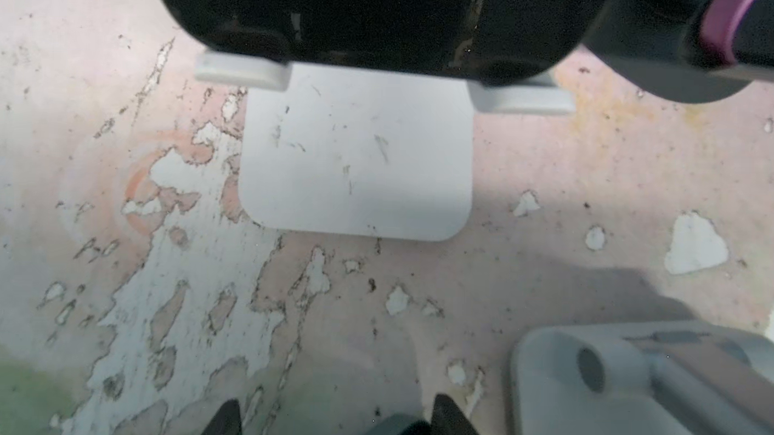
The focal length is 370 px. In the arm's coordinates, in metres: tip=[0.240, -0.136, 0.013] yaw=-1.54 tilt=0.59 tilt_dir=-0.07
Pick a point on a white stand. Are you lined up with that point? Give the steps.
White stand: pixel (356, 143)
Where the gripper would land: (327, 398)
Offset right in the image ≈ 0.008 m
Offset up in the image ≈ 0.068 m
Image right, in the arm's axes = (cos(yaw), sin(yaw)) = (cos(-1.54), sin(-1.54)) = (0.031, -1.000)
Image up, in the arm's axes = (-sin(yaw), cos(yaw)) = (1.000, 0.031)
Move = offset right × image right + offset up × image up = 0.008 × (0.031, -1.000) + 0.068 × (1.000, 0.031) = (0.068, -0.006) m
Goal = tip + move = (0.240, -0.136) + (0.068, -0.006) = (0.308, -0.142) m
Length of the move = √(0.068² + (-0.006)²) = 0.068 m
Lined up (within 0.02 m)? 0.068 ≥ 0.02, so no
